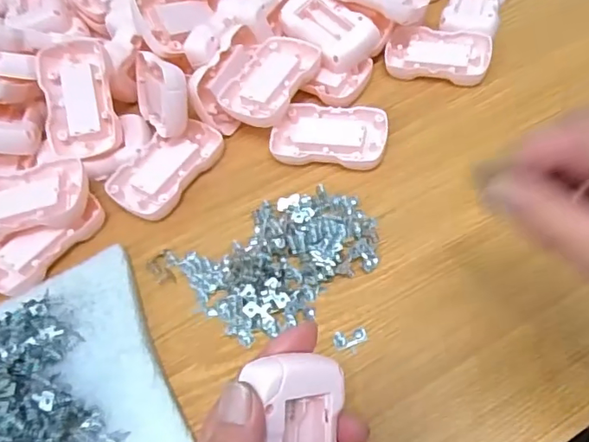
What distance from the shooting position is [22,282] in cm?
39.7

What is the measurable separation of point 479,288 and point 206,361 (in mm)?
181

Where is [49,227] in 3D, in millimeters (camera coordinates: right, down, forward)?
(-169, 4, 402)

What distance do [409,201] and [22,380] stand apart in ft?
0.878

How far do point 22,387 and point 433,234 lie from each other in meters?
0.270

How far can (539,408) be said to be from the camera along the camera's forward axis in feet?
0.935

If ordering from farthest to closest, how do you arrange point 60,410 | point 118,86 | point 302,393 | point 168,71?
point 118,86 → point 168,71 → point 60,410 → point 302,393

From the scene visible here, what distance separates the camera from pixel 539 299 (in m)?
0.310

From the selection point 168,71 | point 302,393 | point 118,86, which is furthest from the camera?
point 118,86

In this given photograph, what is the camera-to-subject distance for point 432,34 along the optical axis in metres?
0.455

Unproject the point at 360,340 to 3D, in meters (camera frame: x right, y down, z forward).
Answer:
(0.042, 0.075, 0.328)

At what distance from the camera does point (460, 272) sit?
0.337m

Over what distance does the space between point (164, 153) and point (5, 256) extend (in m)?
0.130

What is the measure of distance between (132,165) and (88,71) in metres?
0.084

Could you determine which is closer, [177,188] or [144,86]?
[177,188]

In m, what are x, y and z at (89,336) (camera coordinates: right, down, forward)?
(-0.129, 0.074, 0.363)

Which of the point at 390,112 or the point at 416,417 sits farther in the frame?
the point at 390,112

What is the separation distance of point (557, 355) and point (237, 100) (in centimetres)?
30.3

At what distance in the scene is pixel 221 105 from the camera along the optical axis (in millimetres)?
430

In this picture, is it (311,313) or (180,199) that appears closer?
(311,313)

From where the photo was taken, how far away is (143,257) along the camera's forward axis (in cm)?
39.7

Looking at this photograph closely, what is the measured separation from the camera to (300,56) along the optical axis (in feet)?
1.471

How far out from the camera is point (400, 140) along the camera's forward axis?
41.1cm
